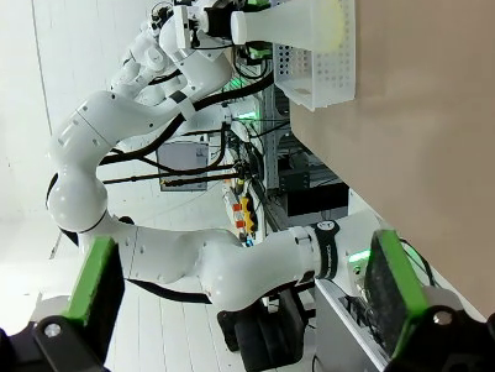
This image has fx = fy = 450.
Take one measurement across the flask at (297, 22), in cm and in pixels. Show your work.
Physical span: about 18.3 cm
Endpoints: (231, 22), (346, 22)
Span in pixels = 346 - 231 = 115 px
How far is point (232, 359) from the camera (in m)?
2.893
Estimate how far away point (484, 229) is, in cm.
39.7
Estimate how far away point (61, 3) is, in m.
3.932
